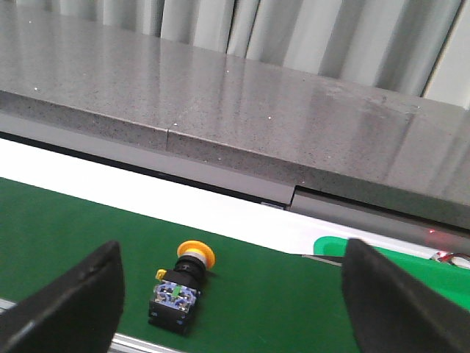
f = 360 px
If this photo were placed immediately to the left of another photo, would the green tray at (434, 268) be closer to the join than to this photo's outer edge? -> yes
From the camera's view, to sweep the button at (179, 289) away from the gripper, do you sweep to the left? -> yes
